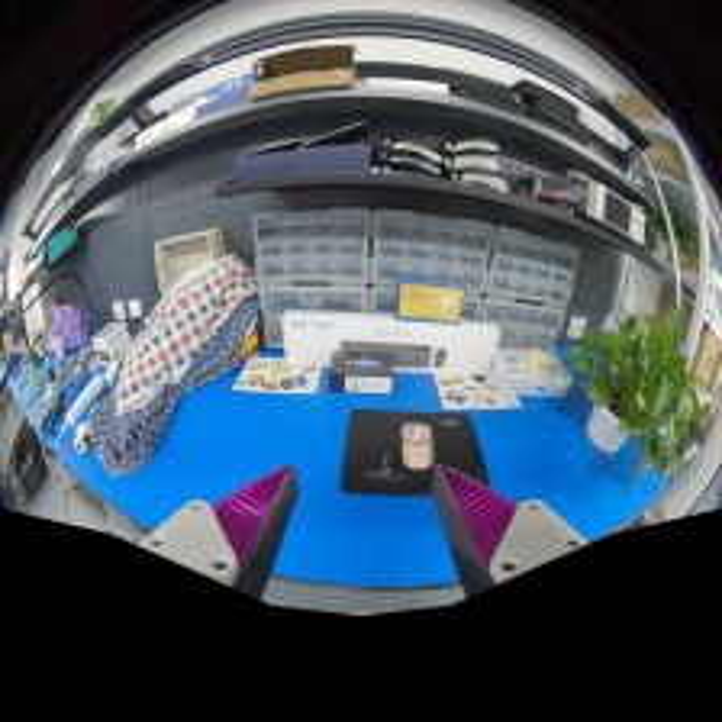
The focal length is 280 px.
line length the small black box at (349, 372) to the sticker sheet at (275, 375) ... 20 centimetres.
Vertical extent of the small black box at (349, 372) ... 6 centimetres.
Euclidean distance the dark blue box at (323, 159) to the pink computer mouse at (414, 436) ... 57 centimetres.
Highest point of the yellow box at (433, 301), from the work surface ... 23 centimetres.
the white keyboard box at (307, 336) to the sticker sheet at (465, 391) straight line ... 41 centimetres.
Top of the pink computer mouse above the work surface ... 2 centimetres.
